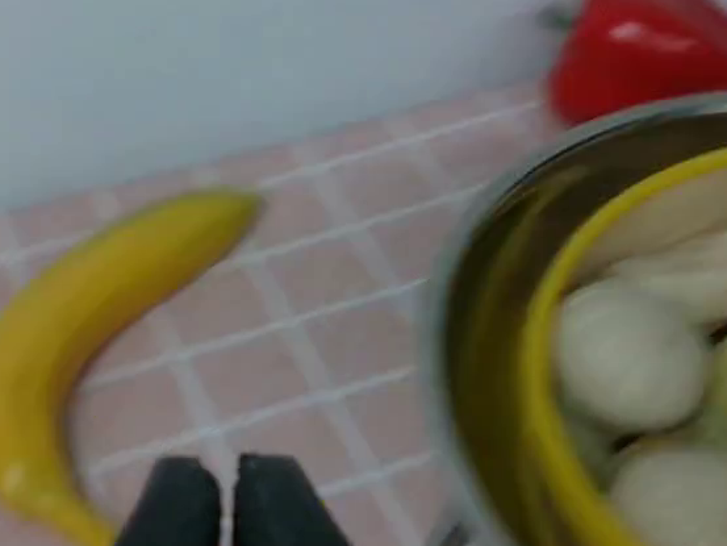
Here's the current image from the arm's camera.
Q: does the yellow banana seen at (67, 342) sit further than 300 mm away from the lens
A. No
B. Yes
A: B
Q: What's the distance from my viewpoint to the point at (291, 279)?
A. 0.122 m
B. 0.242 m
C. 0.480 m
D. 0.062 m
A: C
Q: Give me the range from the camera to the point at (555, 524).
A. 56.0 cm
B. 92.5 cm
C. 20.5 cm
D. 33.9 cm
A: D
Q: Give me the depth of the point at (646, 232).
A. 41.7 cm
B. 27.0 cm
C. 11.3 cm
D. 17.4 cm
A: A
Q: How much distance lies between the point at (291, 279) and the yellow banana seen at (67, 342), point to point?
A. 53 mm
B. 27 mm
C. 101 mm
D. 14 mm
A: C
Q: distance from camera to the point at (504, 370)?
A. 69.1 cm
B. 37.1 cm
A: B
